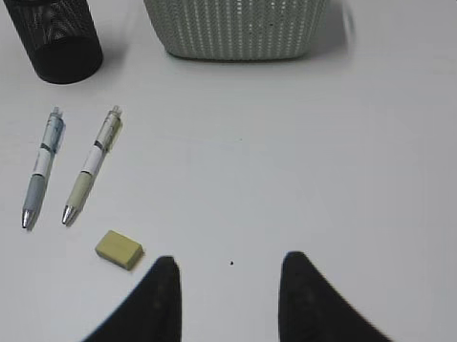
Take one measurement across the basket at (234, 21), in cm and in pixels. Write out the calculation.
Actual span ≈ 18.0 cm
Opposite edges: (151, 22), (320, 22)
Span in the image = 320 - 151 = 169 px
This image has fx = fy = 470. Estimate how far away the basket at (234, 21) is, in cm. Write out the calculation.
Distance = focal length × actual span / span in the image = 470 × 18.0 / 169 = 50.1 cm
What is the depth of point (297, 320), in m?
0.099
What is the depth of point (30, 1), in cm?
44.6
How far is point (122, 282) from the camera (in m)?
0.369
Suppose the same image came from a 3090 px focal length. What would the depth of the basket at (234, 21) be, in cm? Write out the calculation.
Distance = focal length × actual span / span in the image = 3090 × 18.0 / 169 = 329.1 cm
